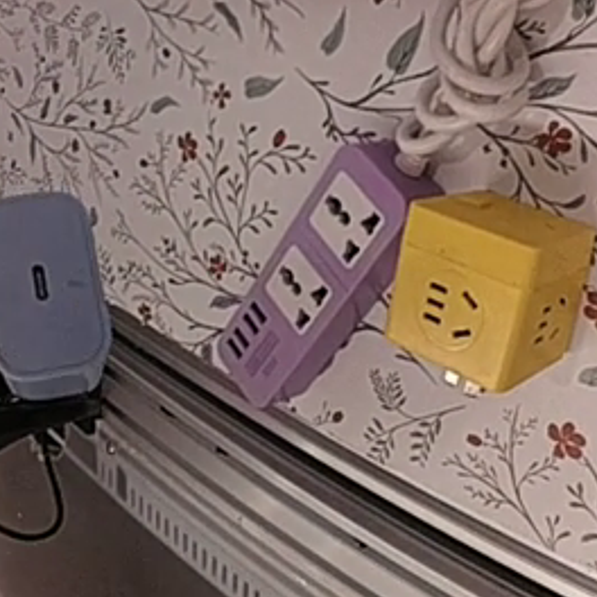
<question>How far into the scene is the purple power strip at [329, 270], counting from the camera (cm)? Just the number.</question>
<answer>36.8</answer>
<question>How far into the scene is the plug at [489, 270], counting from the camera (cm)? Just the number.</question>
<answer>27.4</answer>
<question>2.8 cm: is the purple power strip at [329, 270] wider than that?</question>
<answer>Yes.</answer>
